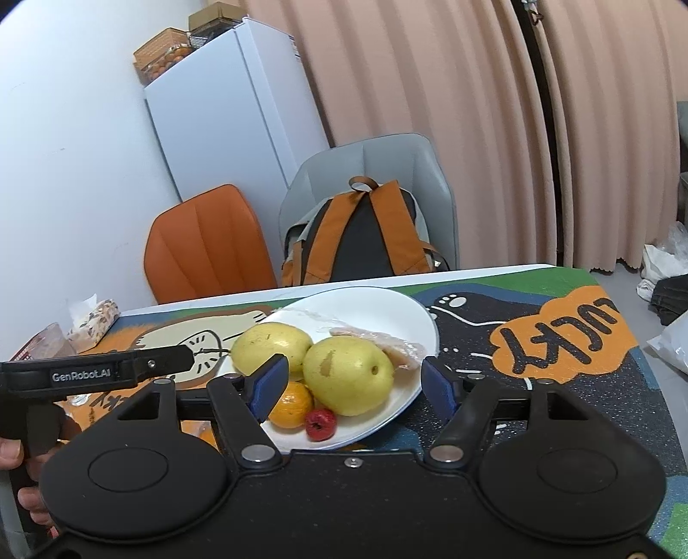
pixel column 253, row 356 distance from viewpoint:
267 mm
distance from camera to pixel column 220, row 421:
68 mm
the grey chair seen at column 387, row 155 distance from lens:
745 mm
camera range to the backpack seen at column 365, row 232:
673 mm
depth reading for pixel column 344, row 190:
808 mm
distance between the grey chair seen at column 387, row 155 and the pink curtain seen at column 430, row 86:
679 mm
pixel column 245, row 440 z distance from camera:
60 mm
